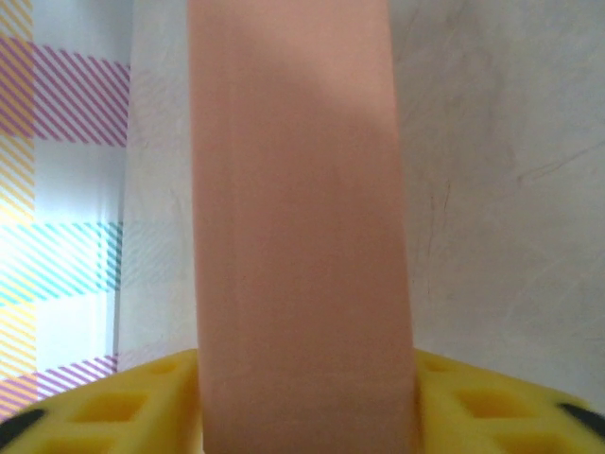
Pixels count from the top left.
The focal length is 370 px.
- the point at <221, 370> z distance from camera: 0.07 metres
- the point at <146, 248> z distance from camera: 0.36 metres
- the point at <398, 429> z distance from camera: 0.07 metres
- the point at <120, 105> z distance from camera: 0.40 metres
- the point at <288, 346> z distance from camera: 0.07 metres
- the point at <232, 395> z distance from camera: 0.07 metres
